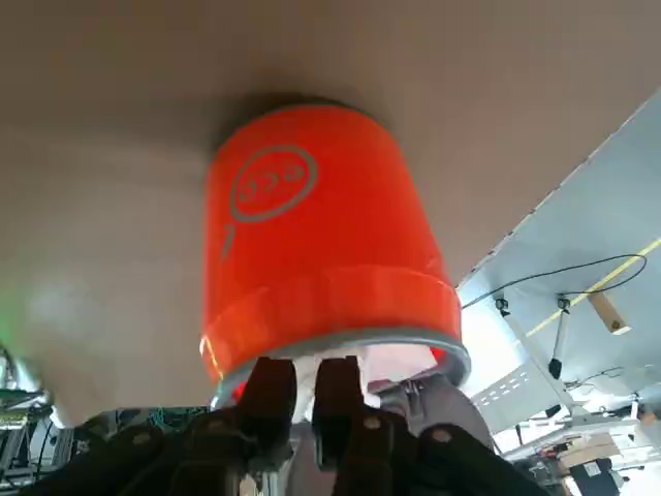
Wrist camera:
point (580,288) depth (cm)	224
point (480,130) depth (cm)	37
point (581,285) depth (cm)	222
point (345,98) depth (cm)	32
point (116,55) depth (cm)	26
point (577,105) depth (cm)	36
